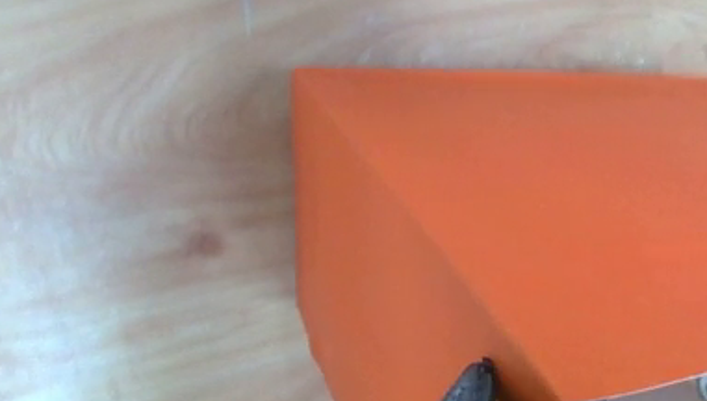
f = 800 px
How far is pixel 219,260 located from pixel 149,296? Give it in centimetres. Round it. ~3 centimetres
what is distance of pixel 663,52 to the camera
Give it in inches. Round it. ~16 inches
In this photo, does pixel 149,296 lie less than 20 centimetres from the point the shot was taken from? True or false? false
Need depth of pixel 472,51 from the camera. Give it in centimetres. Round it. ~40 centimetres
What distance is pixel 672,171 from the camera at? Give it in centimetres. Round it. ~22 centimetres
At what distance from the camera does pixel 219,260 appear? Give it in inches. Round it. ~15 inches
